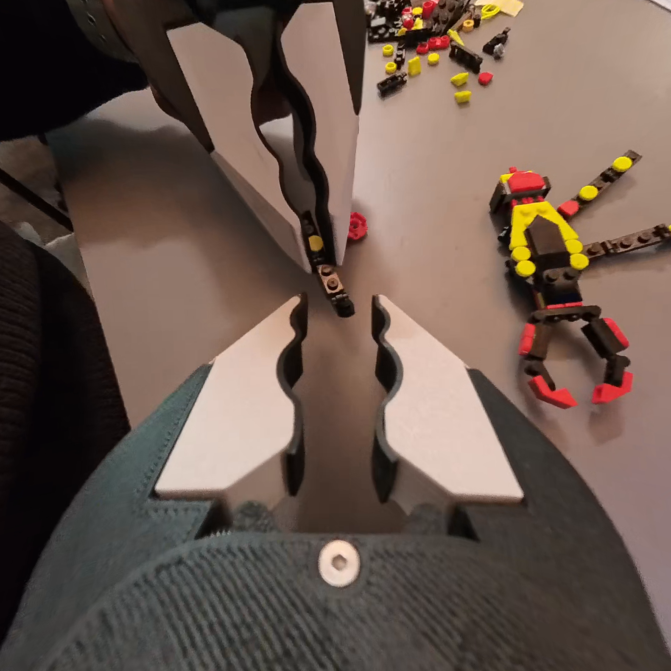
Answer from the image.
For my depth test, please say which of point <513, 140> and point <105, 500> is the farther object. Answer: point <513, 140>
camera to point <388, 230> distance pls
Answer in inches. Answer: 7.9
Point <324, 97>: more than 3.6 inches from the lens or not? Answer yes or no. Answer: Yes
